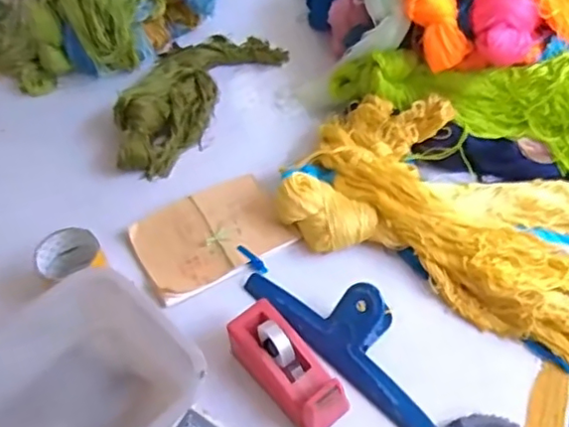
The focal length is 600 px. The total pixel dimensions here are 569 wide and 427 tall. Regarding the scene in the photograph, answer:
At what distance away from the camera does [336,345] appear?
28.47 inches

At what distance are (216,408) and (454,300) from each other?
0.323 metres

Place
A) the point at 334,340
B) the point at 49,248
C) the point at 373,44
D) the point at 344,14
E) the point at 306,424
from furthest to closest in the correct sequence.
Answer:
the point at 344,14 > the point at 373,44 > the point at 49,248 > the point at 334,340 > the point at 306,424

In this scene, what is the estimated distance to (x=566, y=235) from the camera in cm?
81.1

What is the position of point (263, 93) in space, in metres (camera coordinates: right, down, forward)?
(-0.037, -0.210, 1.058)

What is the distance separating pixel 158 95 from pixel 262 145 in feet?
0.643

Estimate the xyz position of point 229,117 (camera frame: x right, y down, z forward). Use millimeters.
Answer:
(-92, -161, 1018)

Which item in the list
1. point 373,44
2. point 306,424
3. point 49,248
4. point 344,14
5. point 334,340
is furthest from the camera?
point 344,14

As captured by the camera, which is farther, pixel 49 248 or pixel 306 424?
pixel 49 248

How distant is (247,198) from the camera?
893 mm

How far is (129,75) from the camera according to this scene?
113.1cm

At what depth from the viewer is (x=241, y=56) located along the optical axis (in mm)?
1098

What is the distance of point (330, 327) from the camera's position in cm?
73.1

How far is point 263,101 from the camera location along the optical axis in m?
1.041

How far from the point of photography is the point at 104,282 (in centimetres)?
65.1

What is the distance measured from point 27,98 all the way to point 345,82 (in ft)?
1.947

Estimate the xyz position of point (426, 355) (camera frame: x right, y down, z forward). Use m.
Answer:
(0.171, 0.171, 0.728)

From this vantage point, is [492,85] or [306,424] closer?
[306,424]

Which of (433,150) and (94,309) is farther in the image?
(433,150)

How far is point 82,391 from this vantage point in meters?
0.651

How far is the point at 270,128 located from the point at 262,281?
309 mm

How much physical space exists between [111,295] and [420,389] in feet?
1.210

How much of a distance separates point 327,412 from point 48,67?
2.722 ft
